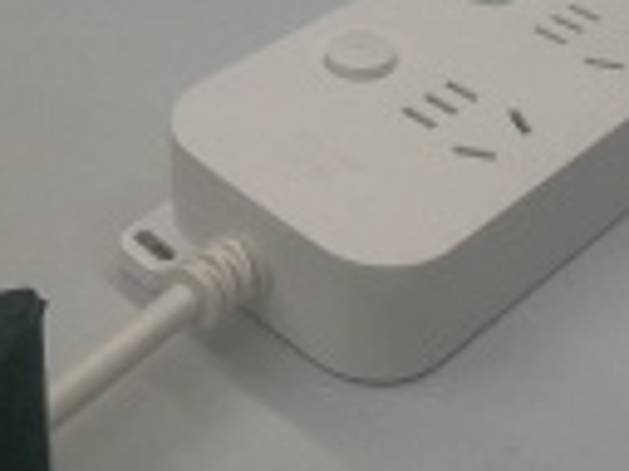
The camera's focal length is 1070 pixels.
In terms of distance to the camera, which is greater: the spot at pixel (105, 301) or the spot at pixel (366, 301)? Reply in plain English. The spot at pixel (105, 301) is the farther one.
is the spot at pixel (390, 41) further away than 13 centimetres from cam yes
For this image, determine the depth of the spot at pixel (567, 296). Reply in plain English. That's 22 centimetres.
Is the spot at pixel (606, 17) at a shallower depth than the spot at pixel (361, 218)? no
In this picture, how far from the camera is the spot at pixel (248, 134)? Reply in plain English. 20 centimetres or so.
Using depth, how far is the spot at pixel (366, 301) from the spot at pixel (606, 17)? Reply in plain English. 10 centimetres
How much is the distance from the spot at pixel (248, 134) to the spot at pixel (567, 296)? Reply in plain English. Roughly 7 centimetres in a straight line.
